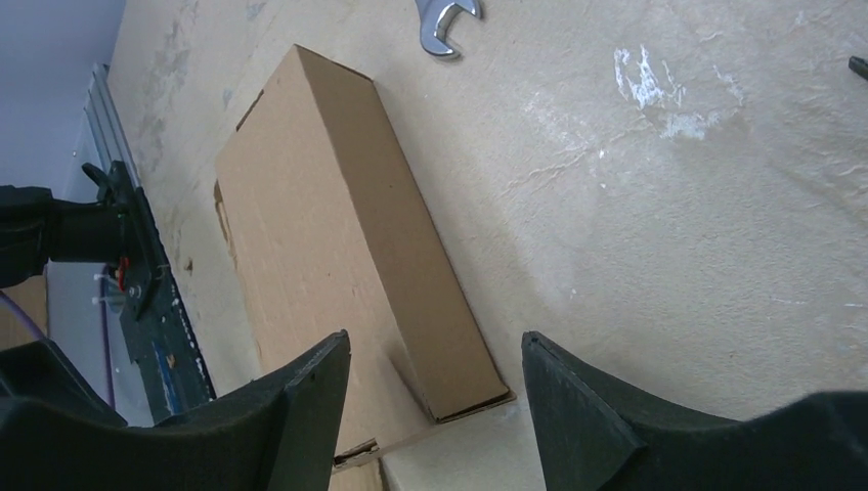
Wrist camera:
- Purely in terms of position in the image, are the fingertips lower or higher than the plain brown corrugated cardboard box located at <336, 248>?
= Lower.
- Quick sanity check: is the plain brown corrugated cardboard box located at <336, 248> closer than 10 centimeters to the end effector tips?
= Yep.
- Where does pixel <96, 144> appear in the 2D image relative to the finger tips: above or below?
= Above.
